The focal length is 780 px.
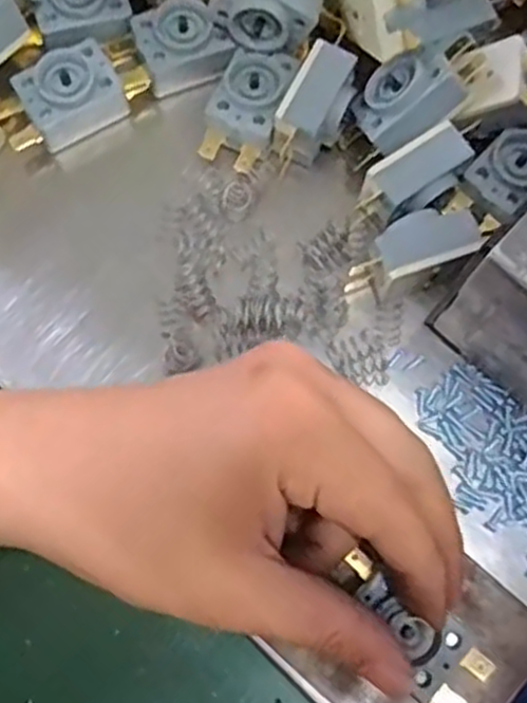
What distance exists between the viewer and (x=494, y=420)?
0.285 m

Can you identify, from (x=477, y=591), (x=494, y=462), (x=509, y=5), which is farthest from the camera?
(x=509, y=5)

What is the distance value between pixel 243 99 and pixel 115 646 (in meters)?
0.211

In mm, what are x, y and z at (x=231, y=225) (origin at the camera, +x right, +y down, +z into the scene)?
(-12, -48, 301)

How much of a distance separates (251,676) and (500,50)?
0.249 meters

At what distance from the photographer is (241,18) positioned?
29.4 centimetres

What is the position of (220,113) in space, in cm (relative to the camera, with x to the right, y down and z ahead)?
(-1.6, -9.0, 29.9)

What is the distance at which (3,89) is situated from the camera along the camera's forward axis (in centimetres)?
30.1

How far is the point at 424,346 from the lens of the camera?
0.292m

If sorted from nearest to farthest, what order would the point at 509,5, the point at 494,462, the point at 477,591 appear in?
the point at 477,591
the point at 494,462
the point at 509,5

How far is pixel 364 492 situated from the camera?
7.87 inches

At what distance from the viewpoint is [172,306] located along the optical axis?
288 millimetres

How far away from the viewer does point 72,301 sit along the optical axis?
294 mm

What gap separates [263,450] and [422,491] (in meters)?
0.057

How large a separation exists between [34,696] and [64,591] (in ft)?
0.129

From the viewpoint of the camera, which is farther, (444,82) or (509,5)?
(509,5)

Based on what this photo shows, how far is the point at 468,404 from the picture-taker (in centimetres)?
28.6

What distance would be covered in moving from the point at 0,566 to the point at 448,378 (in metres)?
0.183

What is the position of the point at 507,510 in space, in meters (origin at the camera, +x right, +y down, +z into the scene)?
(0.088, 0.057, 0.278)

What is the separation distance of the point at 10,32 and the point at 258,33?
0.300 ft

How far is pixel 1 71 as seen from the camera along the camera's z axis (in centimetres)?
29.6

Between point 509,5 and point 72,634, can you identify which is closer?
point 72,634

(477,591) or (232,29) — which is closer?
(477,591)
